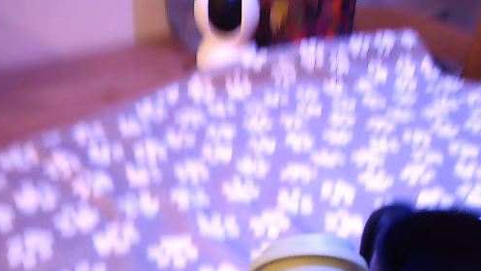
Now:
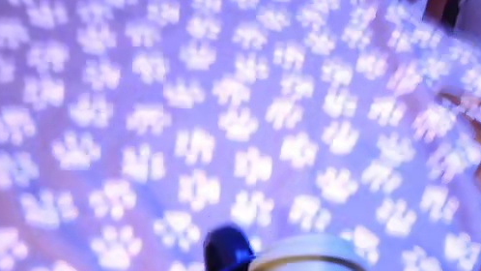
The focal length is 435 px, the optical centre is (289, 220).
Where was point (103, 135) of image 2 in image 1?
[261, 182]
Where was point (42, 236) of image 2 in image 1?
[209, 244]
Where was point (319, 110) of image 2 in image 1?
[449, 175]
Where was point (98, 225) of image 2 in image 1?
[255, 241]
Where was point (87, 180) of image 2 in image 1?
[247, 210]
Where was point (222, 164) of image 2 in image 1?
[363, 206]
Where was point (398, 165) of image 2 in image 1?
out of view
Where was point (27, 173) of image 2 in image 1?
[200, 202]
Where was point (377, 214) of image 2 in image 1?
out of view
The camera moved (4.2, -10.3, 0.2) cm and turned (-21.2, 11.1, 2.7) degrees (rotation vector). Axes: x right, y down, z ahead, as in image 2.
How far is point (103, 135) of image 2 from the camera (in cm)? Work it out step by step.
In image 1: (261, 182)
Lens distortion: small
Corrected for the turn = (261, 182) rotated by (21.2, -11.1, -2.7) degrees = (159, 5)
Disparity in y = 5 - 135 = -130 px
Pixels from centre = 5 - 220 = -215 px
Depth = (focal length * move down - pixels from centre * move ahead) / disparity = (435 * (-10.3) - (-215) * 0.2) / (-130) = (-4480.5 - (-43)) / (-130) = -4437.5 / (-130) = 34.1 cm
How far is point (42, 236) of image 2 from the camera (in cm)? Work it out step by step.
In image 1: (209, 244)
Lens distortion: small
Corrected for the turn = (209, 244) rotated by (21.2, -11.1, -2.7) degrees = (107, 81)
Disparity in y = 81 - 236 = -155 px
Pixels from centre = 81 - 220 = -139 px
Depth = (focal length * move down - pixels from centre * move ahead) / disparity = (435 * (-10.3) - (-139) * 0.2) / (-155) = (-4480.5 - (-27.8)) / (-155) = -4452.7 / (-155) = 28.7 cm
